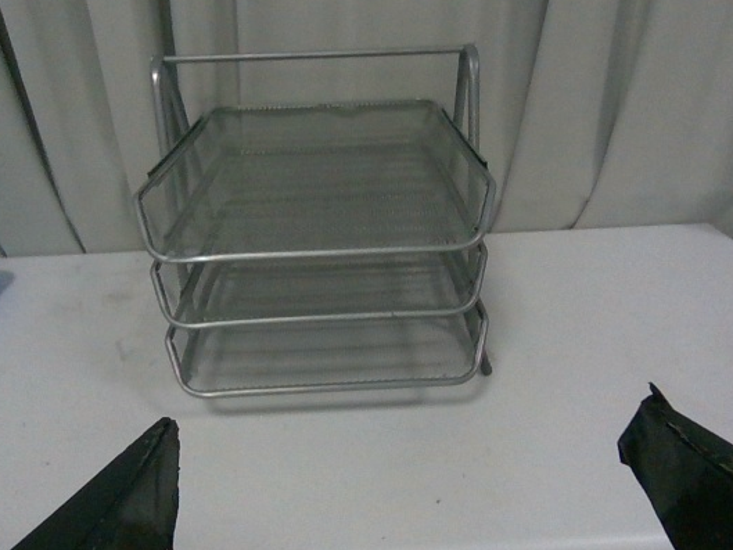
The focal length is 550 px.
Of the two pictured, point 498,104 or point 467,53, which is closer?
point 467,53

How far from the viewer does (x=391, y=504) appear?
0.392m

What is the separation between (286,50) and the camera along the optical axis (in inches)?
24.38

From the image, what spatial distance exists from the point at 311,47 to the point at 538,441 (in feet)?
1.541

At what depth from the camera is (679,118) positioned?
26.57 inches

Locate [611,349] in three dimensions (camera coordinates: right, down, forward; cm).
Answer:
(24.0, 7.4, 55.0)

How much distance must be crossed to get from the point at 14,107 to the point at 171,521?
0.679m

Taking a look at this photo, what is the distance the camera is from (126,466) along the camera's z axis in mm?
80

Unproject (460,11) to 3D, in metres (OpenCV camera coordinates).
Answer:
(0.101, -0.284, 0.610)

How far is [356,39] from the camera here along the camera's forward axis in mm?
618

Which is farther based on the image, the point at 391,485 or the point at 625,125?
the point at 625,125

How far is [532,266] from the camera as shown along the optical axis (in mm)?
694

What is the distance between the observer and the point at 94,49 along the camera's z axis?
0.592 m

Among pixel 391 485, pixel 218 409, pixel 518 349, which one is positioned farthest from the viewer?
pixel 518 349

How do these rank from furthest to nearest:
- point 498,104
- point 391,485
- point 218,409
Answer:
point 498,104, point 218,409, point 391,485

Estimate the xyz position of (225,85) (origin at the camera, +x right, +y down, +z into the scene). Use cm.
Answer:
(-16.2, -21.8, 63.1)

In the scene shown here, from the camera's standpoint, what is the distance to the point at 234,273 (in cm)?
64.7

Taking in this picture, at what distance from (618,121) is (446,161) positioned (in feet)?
0.872

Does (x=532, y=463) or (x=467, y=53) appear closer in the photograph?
(x=532, y=463)

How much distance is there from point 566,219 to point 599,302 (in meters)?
0.177

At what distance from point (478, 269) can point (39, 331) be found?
1.541 ft

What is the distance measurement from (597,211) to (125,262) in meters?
0.629

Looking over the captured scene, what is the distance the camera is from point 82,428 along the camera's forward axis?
45.5 cm
